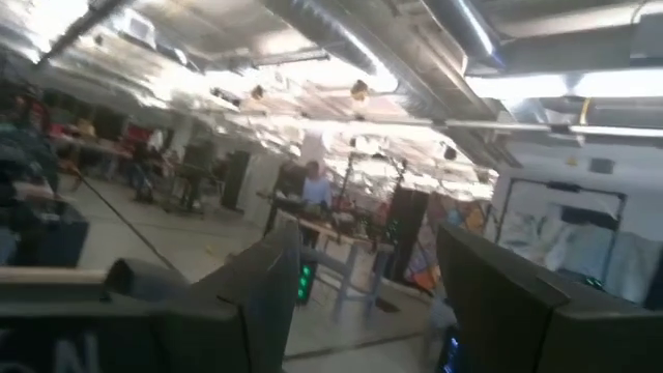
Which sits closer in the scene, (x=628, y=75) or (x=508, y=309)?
(x=508, y=309)

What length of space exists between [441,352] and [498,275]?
2999 mm

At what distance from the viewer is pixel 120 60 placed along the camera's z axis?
4.964 meters

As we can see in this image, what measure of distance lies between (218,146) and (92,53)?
7.143 feet

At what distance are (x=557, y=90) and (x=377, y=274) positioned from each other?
8.090 ft

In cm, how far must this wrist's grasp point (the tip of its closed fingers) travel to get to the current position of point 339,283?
354.0

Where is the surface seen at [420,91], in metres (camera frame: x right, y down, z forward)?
(1.021, -1.044, 3.791)

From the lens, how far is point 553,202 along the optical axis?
3245 mm

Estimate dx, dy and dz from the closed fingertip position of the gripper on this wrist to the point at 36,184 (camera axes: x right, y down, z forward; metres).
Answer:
(-0.474, -0.018, 0.421)

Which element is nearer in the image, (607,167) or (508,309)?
(508,309)

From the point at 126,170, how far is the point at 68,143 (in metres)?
0.818

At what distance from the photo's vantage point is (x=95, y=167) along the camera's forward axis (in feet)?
16.804

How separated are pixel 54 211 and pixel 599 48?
125.05 inches

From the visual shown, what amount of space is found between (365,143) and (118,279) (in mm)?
4626

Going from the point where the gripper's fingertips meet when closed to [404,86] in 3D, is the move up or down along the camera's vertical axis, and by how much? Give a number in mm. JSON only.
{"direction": "up", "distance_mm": 1131}

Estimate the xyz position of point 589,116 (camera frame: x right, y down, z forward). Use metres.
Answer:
(2.804, -0.731, 3.599)

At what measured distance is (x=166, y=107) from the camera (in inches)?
207.21

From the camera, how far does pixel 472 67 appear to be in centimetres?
311.2

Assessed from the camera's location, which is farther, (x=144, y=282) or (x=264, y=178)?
(x=264, y=178)

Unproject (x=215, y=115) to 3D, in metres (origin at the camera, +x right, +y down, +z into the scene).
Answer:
(-1.782, -1.088, 5.312)

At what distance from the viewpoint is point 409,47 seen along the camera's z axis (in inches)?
134.43

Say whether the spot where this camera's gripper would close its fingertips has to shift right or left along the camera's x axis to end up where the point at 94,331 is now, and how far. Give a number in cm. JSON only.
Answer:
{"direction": "left", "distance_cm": 3.5}

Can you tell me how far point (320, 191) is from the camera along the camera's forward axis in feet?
12.508

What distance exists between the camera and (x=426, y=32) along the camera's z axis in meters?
3.256

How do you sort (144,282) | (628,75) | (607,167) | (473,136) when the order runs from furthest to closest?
(473,136) > (607,167) > (628,75) > (144,282)

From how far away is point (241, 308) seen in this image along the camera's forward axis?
0.062 metres

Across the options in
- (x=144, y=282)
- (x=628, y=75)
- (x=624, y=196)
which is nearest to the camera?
(x=144, y=282)
